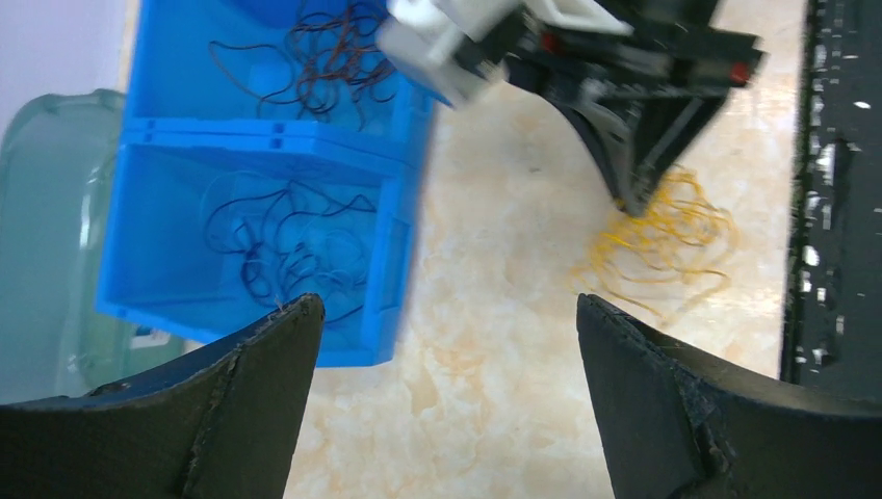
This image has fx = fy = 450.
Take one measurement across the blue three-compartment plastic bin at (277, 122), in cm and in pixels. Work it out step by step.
Actual size: about 24.8 cm
Edge pixels: (120, 149), (418, 193)
Size in the image = sqrt((418 - 120)^2 + (193 - 149)^2) = 301 px
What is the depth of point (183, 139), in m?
0.337
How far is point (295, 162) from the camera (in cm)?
33.3
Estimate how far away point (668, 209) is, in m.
0.308
